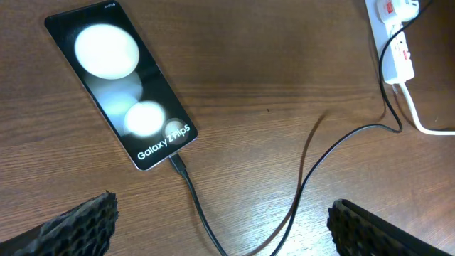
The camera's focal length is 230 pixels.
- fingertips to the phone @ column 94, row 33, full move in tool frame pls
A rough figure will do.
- The TCP reaches the phone @ column 94, row 33 after a tool-frame translation of 13 centimeters to the left, 6 centimeters up and 17 centimeters forward.
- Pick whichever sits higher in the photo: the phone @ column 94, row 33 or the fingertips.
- The phone @ column 94, row 33 is higher in the photo.
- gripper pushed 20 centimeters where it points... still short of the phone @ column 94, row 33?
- Nope.
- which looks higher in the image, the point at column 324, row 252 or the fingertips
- In the image, the fingertips appear higher than the point at column 324, row 252.
